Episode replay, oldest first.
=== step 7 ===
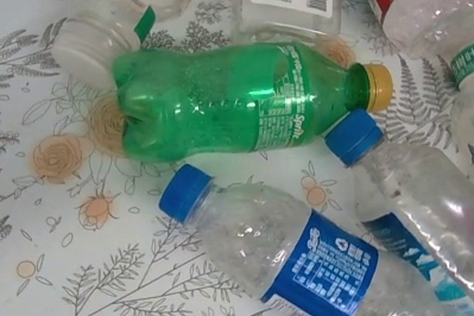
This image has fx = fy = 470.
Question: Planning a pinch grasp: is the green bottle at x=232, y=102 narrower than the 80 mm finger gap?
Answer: yes

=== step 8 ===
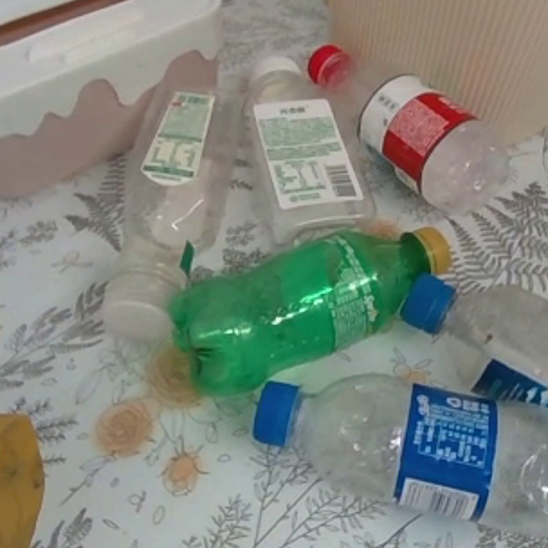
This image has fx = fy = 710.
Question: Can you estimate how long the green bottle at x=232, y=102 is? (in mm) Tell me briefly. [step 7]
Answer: Measured end to end, the green bottle at x=232, y=102 is approximately 145 mm.

